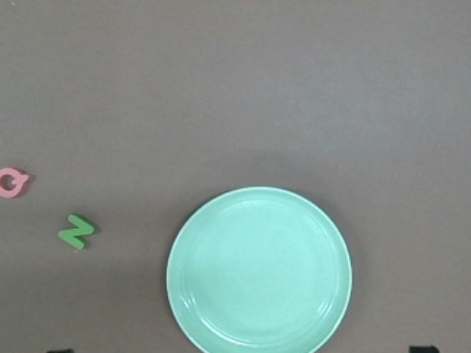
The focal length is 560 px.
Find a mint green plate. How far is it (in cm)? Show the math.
Position in the image: (260, 277)
Endpoints: (167, 278), (352, 278)
Size in the image = 352 - 167 = 185 px
Physical size ~ 19.8 cm
Depth = focal length * physical size / size in the image = 560 * 19.8 / 185 = 59.9 cm
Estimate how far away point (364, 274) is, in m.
0.627
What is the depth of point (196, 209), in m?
0.620
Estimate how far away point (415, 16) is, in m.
0.625
